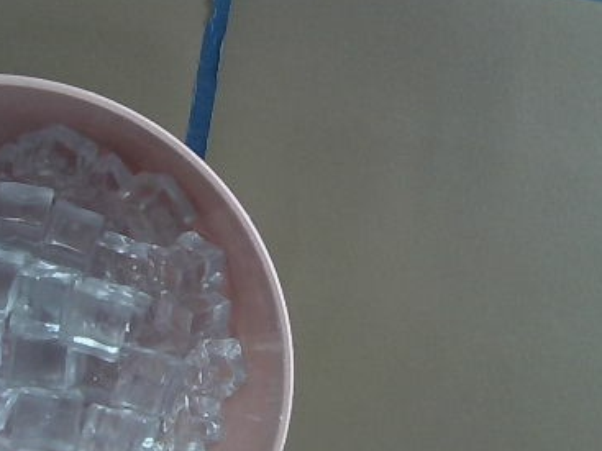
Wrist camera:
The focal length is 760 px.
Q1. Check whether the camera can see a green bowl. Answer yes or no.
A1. No

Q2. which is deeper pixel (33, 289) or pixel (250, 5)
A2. It's pixel (250, 5).

